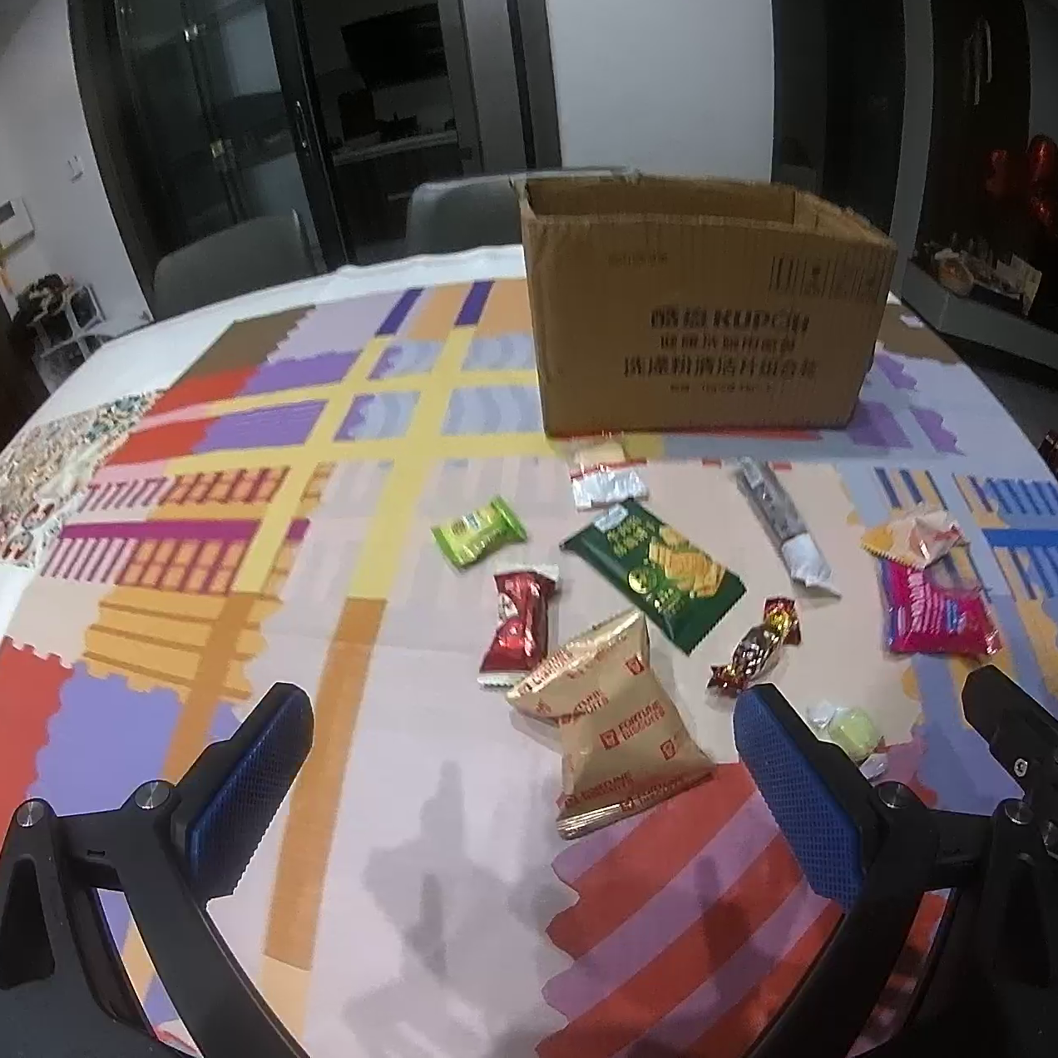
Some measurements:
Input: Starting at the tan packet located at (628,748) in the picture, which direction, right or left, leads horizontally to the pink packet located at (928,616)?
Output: Right
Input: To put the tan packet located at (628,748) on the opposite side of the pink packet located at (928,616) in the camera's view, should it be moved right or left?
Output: Right
